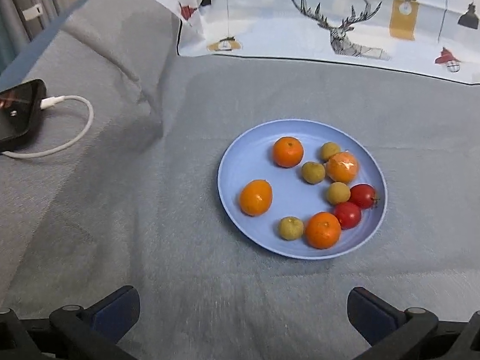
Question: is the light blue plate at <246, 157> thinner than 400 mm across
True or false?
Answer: True

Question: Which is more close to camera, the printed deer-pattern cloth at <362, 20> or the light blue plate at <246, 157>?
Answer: The light blue plate

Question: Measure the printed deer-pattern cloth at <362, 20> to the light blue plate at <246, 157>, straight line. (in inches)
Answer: 17.3 in

